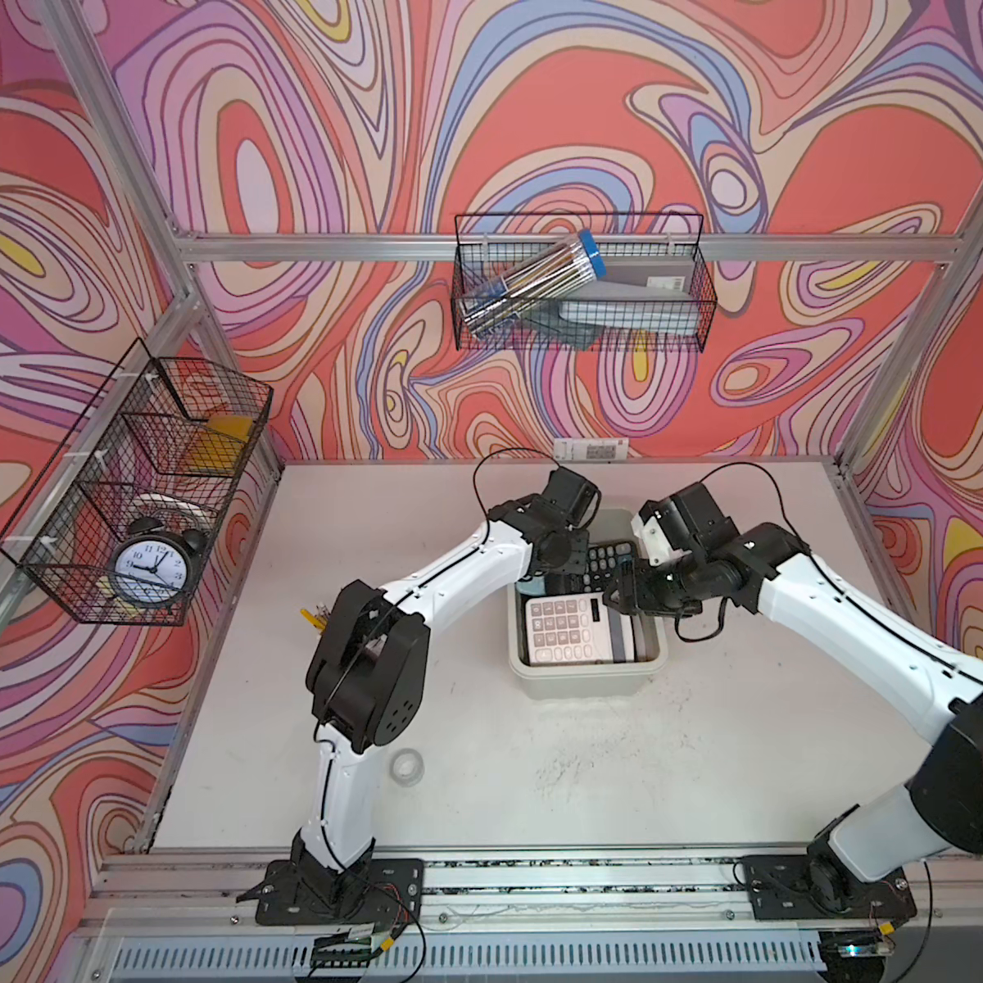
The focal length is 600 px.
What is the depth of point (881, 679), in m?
0.489
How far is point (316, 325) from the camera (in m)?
1.032
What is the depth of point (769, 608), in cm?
56.3
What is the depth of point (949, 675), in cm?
45.8
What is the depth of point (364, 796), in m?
0.612
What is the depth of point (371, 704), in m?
0.520
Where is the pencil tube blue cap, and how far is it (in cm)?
(577, 261), 79.1 cm
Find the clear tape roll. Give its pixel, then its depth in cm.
(405, 765), 84.9 cm
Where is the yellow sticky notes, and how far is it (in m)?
(219, 447), 0.799 m
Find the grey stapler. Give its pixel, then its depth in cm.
(647, 306), 89.8 cm
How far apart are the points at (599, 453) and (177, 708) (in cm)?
86.7
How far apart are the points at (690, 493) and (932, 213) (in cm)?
65.4
